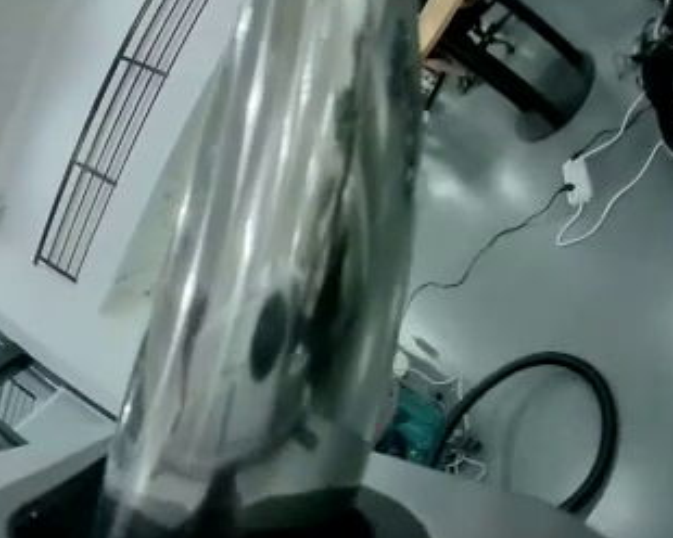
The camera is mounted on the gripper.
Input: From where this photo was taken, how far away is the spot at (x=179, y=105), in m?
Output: 3.251 metres
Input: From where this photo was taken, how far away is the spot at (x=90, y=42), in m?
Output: 2.983 metres
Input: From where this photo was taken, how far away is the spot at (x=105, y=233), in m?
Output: 3.397 metres
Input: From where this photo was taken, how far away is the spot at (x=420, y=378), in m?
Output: 1.576 metres
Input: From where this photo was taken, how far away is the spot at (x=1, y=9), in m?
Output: 2.234 metres
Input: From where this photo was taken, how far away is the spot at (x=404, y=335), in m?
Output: 1.915 metres
